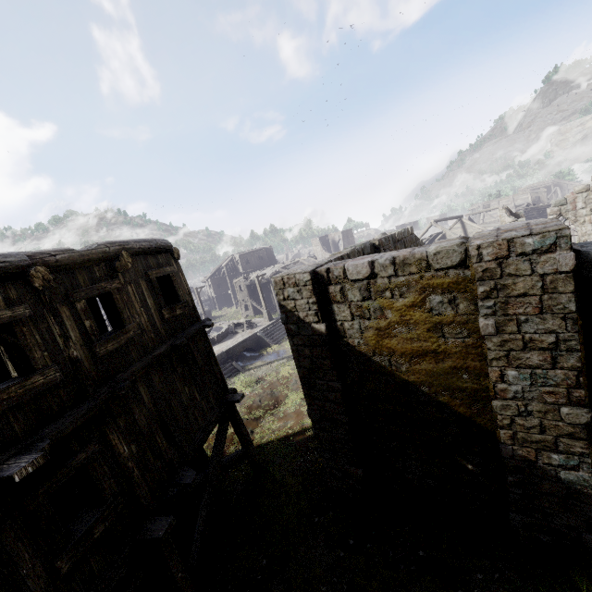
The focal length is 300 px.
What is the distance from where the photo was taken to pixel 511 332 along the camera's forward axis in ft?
16.9

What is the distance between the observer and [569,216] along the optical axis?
18703mm

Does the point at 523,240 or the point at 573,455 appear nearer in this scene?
the point at 523,240

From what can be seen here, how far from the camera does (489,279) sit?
5.10m

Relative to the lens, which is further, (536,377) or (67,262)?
(67,262)

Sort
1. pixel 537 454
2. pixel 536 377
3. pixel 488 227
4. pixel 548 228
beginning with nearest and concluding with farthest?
1. pixel 548 228
2. pixel 536 377
3. pixel 537 454
4. pixel 488 227

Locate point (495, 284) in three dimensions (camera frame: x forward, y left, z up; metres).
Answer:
(5.08, -3.42, 0.20)

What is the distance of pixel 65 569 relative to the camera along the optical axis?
457 centimetres

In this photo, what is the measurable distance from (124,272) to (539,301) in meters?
8.66

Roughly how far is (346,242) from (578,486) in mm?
52605

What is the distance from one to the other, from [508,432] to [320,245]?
52299 millimetres

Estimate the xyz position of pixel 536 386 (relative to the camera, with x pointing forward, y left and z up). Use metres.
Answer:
(5.20, -4.22, -1.59)

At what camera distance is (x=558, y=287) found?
4.63 meters

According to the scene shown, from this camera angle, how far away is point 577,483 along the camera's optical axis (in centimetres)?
527

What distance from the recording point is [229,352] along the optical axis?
957 inches

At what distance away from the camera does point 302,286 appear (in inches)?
294

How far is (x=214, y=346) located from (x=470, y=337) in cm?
2337

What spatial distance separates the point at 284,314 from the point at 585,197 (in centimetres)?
2153

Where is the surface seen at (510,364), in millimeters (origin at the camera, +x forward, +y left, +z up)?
(5324, -3852, -1240)

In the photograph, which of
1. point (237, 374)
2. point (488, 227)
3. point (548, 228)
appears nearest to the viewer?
point (548, 228)

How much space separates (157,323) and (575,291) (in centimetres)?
886

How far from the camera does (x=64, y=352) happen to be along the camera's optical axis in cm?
552

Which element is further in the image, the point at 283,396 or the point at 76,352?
the point at 283,396
